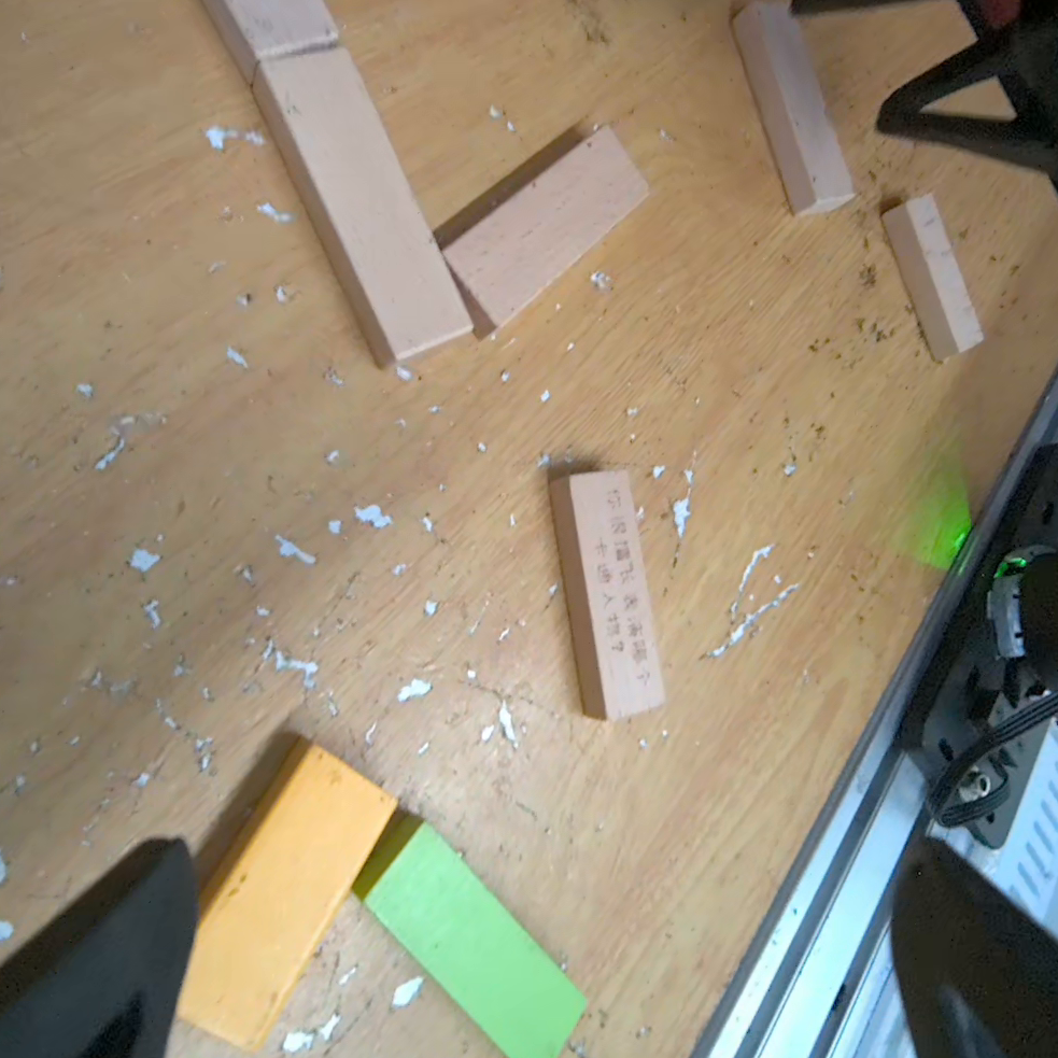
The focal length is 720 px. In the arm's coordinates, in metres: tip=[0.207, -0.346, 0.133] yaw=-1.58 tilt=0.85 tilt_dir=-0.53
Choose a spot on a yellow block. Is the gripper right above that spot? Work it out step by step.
Yellow block: pixel (287, 893)
Where the gripper would land: (322, 769)
Offset right in the picture ≈ -0.006 m
Offset up in the picture ≈ -0.027 m
Picture right, in the arm's axes = (cos(yaw), sin(yaw)) = (cos(-1.58), sin(-1.58)) = (-0.009, -1.000)
Picture up, in the arm's axes = (-sin(yaw), cos(yaw)) = (1.000, -0.009)
Move = offset right * picture right + offset up * picture up = -0.006 * (-0.009, -1.000) + (-0.027) * (1.000, -0.009) = (-0.027, 0.006) m
Target = tip + move = (0.207, -0.346) + (-0.027, 0.006) = (0.180, -0.340) m
Distance to move = sqrt((-0.027)^2 + 0.006^2) = 0.028 m
Lined up (within 0.02 m)? 0.028 >= 0.02, so no
